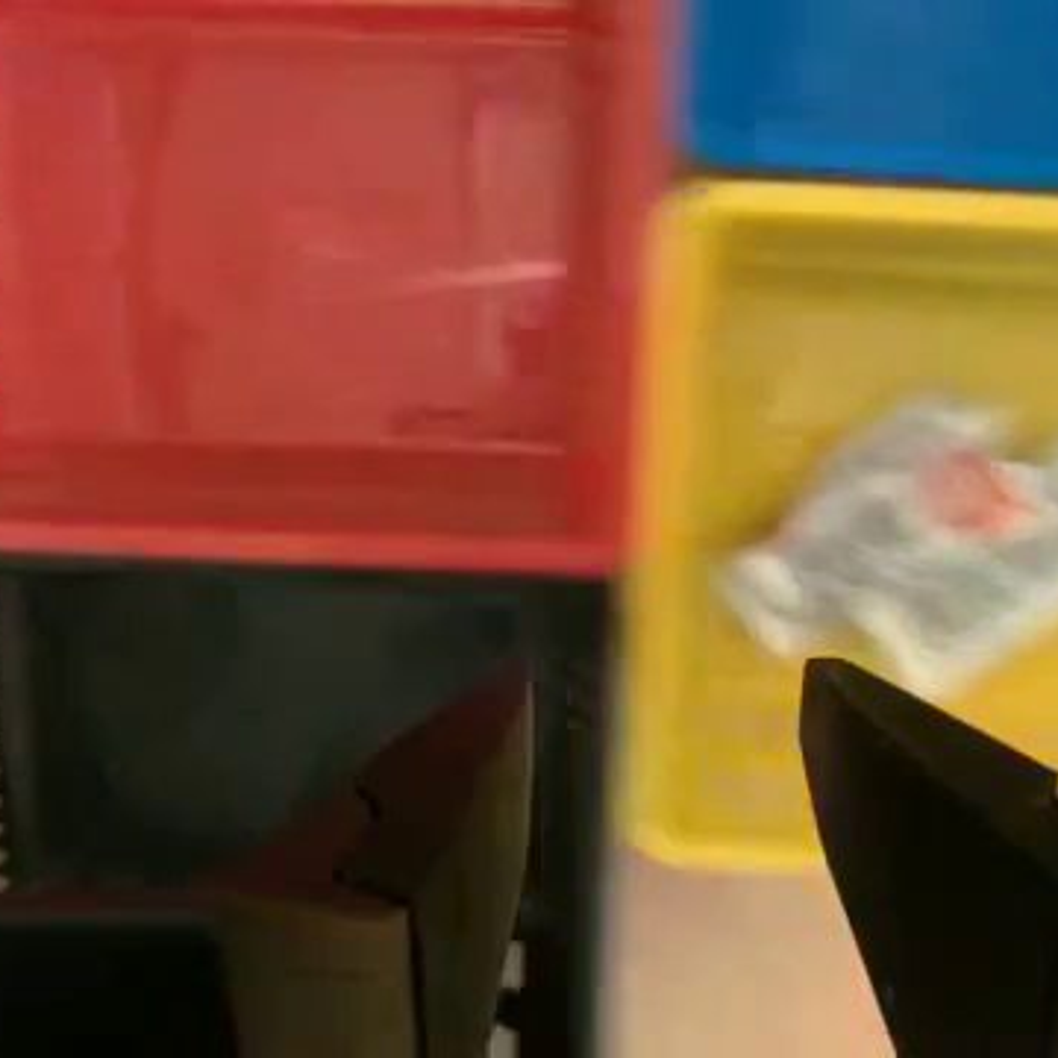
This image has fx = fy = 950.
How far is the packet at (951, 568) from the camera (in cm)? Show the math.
Real size ≈ 5.9 cm
Edges: (850, 433), (1012, 650)
Size in pixels = √((1012 − 850)² + (650 − 433)²) = 271 px
Depth = focal length × real size ÷ size in pixels = 950 × 5.9 ÷ 271 = 20.7 cm
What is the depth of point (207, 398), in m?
0.205
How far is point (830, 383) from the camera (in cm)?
20.2
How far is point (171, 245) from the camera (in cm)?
20.1
